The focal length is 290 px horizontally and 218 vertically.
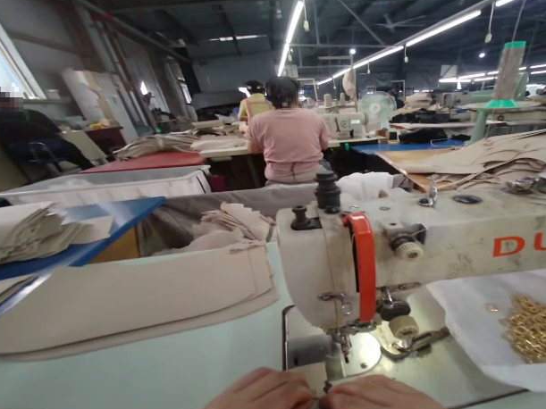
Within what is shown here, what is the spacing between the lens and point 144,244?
1092 mm

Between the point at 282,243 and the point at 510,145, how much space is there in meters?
1.019

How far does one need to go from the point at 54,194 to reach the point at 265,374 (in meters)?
1.498

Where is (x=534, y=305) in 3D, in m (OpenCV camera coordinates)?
(0.313, 0.166, 0.277)

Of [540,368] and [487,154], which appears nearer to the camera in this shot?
[540,368]

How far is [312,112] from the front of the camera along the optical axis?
152.3 cm

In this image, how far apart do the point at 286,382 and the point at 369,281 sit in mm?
159

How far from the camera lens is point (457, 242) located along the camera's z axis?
0.174 meters

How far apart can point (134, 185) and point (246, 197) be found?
61.6 centimetres

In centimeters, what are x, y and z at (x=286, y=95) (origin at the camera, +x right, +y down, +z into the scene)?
(7.6, -74.2, 152.4)

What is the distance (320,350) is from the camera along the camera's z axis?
30.1 cm

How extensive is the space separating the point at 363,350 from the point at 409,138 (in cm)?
189.8

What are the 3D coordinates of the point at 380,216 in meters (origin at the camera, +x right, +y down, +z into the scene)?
(0.075, 0.011, 0.191)

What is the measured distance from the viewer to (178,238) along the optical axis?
3.640 ft

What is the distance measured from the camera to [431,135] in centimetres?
175.7

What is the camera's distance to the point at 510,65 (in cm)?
39.7

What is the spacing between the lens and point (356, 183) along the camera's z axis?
100.4cm

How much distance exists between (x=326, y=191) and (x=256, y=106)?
8.949ft

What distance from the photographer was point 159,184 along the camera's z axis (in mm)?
1384
